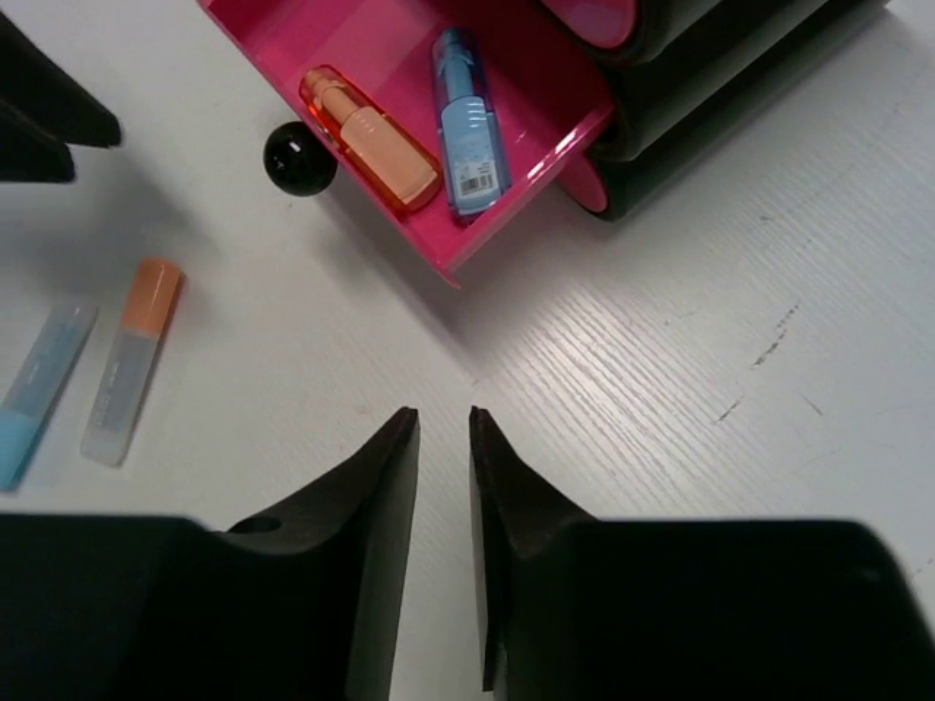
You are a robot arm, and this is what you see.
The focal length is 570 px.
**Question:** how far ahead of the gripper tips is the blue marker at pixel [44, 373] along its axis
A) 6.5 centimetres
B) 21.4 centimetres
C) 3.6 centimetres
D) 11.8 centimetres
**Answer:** D

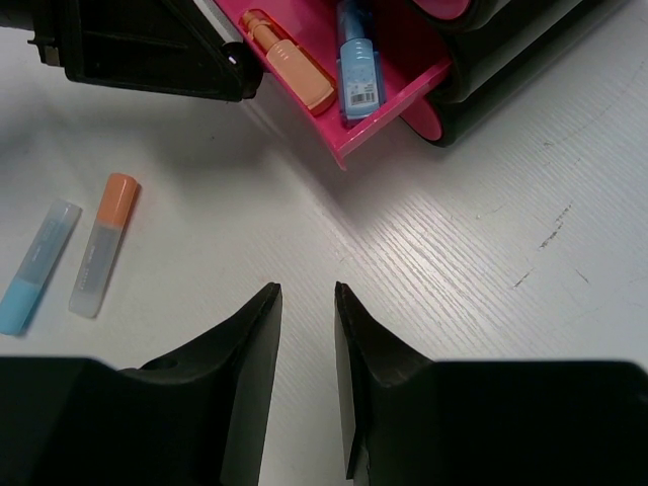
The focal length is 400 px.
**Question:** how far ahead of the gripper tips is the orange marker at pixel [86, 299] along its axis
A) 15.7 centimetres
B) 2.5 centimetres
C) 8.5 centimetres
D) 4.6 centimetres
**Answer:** C

